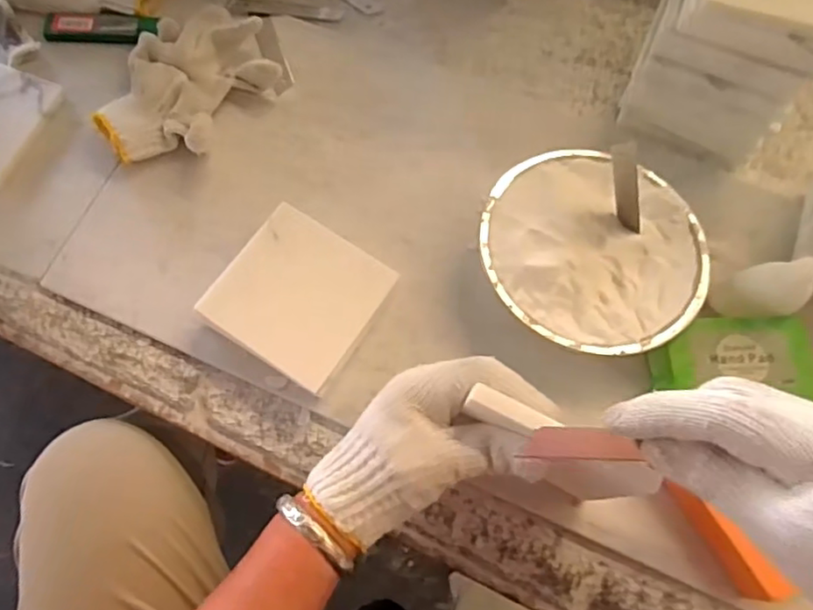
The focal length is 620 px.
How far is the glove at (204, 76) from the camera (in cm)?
50.2
